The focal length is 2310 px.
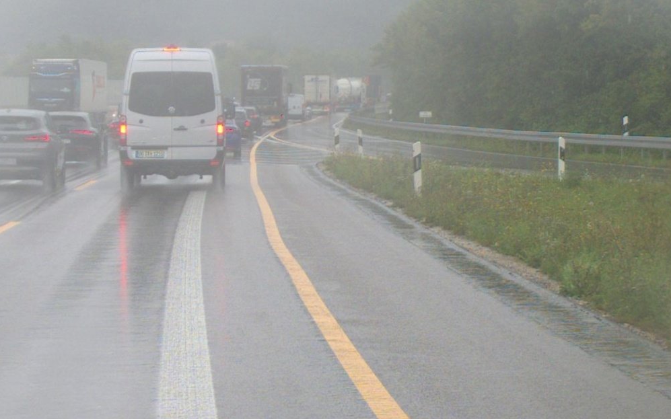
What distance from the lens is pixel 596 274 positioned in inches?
781

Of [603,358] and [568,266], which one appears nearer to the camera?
[603,358]

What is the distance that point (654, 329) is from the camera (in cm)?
1670

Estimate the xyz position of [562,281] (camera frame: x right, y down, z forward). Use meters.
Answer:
(2.05, 0.65, 21.00)

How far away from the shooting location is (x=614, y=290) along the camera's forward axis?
19.4 meters

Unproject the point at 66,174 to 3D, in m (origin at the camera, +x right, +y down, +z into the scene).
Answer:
(-4.92, -0.63, 42.09)

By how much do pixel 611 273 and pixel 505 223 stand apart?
8.13m

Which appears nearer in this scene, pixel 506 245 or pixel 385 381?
pixel 385 381

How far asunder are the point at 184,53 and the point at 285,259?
19169 mm

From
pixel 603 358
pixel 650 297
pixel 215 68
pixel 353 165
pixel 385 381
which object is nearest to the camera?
pixel 385 381

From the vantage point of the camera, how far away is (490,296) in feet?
61.8

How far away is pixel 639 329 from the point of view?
54.3 feet

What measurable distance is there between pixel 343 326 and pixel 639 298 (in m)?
2.80

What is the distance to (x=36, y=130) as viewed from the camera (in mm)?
41986

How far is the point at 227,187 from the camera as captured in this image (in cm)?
4172

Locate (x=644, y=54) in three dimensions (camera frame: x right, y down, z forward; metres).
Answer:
(10.47, -5.23, 78.75)

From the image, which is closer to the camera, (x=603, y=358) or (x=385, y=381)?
(x=385, y=381)

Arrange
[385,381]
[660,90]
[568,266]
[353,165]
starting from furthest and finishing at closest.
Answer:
[660,90] → [353,165] → [568,266] → [385,381]

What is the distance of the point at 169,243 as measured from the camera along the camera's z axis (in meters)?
41.9

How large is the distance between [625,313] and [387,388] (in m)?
5.73

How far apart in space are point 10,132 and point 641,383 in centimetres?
3001

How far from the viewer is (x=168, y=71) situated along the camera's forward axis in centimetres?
4167

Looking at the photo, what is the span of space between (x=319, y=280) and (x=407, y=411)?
829 cm
